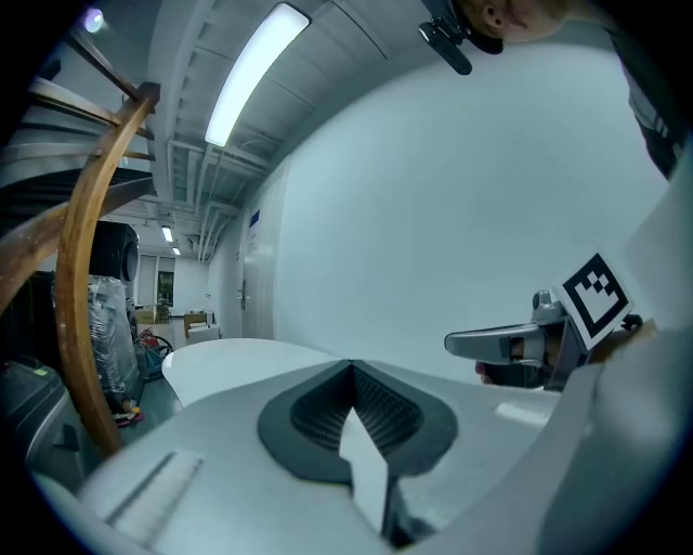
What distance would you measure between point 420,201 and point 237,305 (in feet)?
6.72

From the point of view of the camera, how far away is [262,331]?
1.16 metres

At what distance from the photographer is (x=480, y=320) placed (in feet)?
1.12

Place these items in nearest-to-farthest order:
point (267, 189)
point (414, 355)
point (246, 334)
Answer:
point (414, 355), point (267, 189), point (246, 334)

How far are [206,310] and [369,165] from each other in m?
4.85

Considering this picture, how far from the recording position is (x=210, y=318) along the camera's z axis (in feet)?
10.68

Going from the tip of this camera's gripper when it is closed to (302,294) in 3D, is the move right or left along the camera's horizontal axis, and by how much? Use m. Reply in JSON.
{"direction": "left", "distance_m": 0.243}

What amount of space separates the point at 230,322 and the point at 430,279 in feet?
8.55

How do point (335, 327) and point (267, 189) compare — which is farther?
point (267, 189)

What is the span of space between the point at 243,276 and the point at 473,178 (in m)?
1.96

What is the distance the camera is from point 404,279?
48.4 centimetres

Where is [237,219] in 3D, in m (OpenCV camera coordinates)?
(-1.632, -0.881, 2.069)

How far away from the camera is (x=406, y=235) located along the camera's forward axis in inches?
19.09

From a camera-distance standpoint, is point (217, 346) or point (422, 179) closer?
point (422, 179)

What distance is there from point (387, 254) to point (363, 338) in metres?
0.31

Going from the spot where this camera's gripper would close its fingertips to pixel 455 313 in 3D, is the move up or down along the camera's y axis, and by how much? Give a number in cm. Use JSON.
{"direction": "down", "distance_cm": 3.8}

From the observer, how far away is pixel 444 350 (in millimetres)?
391

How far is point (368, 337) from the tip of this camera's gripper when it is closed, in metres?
0.47

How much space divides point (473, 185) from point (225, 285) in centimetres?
307.3

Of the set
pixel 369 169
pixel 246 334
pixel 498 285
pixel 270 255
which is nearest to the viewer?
pixel 498 285

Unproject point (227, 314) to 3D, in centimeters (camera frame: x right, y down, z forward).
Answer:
(-183.8, 54.6, 214.3)

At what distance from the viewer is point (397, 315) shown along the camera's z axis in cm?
49.0

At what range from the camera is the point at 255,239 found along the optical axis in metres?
1.40

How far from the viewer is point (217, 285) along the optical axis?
3096 mm

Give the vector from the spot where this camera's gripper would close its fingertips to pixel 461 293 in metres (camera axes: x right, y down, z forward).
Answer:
(0.287, -0.017, 0.267)

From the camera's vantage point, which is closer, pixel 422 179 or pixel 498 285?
pixel 498 285

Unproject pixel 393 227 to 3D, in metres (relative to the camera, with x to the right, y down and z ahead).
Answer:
(0.148, -0.172, 0.515)
